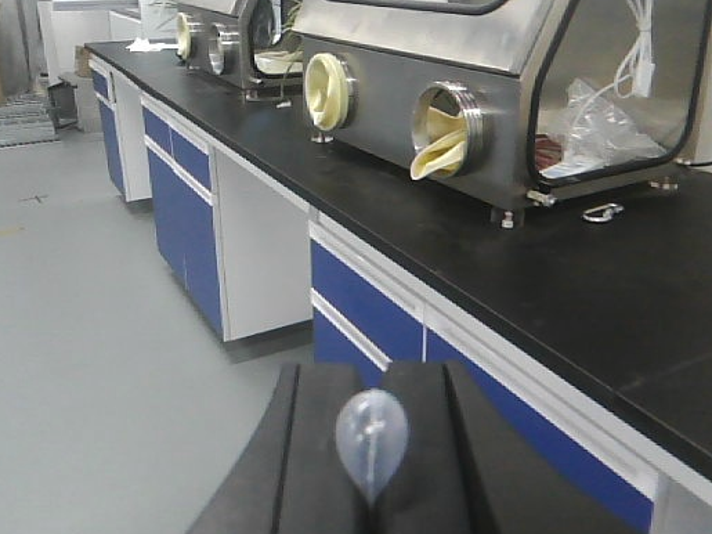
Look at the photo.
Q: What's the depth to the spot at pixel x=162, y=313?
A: 2398 mm
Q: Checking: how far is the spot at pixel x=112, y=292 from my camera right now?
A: 2558 mm
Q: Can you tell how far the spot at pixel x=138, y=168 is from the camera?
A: 3166 mm
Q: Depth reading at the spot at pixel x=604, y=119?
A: 1096 mm
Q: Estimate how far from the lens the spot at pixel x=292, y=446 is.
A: 95 mm
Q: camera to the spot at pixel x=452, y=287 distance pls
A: 865 mm
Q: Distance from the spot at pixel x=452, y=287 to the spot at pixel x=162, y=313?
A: 1730 mm
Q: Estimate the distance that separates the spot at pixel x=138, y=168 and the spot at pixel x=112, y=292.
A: 827 mm
